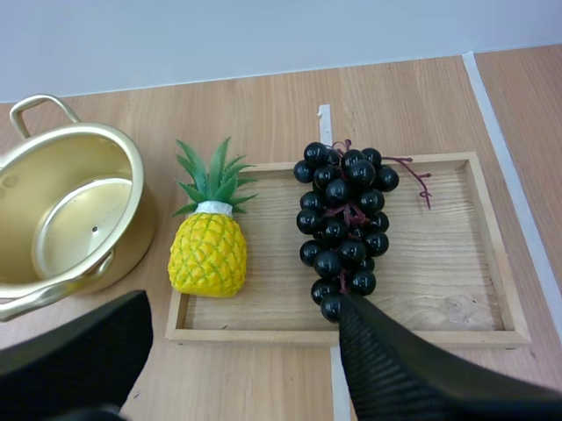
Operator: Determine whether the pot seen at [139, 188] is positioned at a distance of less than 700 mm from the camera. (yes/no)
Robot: Yes
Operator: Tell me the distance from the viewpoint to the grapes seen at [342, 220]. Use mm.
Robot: 268 mm
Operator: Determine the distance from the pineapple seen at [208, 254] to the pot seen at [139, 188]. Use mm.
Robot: 85 mm
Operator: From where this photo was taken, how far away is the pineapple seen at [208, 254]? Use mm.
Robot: 243 mm
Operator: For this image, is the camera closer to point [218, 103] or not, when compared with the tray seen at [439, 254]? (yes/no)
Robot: No
